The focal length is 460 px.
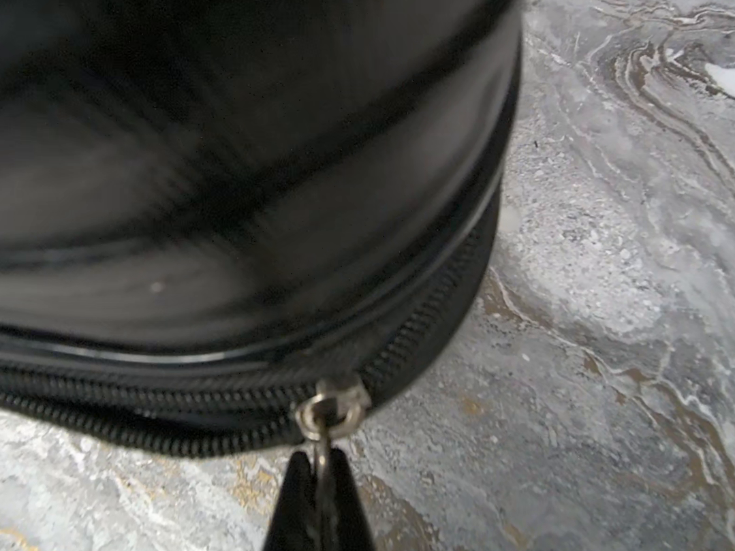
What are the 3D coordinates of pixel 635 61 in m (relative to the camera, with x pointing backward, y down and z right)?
(-0.228, -0.099, 0.132)

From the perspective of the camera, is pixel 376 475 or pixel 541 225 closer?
pixel 376 475

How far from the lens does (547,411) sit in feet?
0.599

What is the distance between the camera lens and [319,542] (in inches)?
3.00

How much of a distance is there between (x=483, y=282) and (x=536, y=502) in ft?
0.248

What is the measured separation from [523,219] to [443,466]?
0.101m

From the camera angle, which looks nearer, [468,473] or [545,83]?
[468,473]

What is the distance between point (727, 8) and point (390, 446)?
0.259 m

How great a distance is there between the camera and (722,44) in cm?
22.8

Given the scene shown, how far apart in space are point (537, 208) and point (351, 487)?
6.17 inches

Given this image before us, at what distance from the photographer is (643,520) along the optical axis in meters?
0.171

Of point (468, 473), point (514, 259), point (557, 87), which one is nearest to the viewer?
point (468, 473)

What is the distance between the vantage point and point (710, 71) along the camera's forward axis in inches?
8.82

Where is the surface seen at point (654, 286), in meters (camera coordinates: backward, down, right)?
(-0.195, 0.003, 0.113)

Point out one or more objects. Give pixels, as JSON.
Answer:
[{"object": "zipper", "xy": [114, 409]}]

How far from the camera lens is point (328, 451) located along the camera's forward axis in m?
0.083

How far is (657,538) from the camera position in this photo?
0.557ft

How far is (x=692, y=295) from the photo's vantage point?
193 mm
